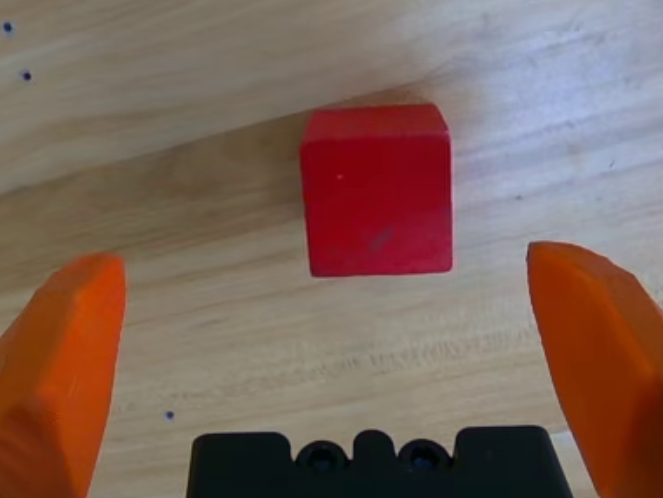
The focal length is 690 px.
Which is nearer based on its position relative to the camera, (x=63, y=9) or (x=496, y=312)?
(x=63, y=9)

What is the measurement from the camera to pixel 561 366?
127 millimetres

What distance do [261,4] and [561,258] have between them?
12.6 cm

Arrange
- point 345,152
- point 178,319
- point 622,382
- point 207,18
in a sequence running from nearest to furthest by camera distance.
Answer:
point 622,382
point 345,152
point 207,18
point 178,319

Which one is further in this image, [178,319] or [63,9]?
[178,319]

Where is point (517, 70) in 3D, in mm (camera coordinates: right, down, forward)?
(56, -54, 210)

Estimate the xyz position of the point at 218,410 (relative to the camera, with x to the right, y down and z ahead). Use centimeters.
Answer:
(-4.4, 6.2, 26.4)

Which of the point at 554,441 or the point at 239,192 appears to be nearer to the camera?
the point at 239,192

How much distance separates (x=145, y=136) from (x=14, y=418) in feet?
0.484

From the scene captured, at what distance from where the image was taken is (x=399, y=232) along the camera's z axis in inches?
7.40

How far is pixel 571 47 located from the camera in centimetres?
20.7

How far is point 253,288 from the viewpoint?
0.798 feet

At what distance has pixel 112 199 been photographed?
233 millimetres

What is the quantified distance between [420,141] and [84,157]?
0.385 feet

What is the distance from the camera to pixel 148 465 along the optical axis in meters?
0.277

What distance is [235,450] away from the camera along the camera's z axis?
78 mm

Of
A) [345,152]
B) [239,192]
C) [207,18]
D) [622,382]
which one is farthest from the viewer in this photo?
[239,192]

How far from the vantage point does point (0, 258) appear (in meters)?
0.244

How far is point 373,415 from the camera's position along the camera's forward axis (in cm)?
26.2

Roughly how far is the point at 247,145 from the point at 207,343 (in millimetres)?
78

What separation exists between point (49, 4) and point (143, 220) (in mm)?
76

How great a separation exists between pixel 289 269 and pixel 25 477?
15.3 cm

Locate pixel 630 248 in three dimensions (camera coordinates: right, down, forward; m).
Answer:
(0.098, 0.000, 0.230)
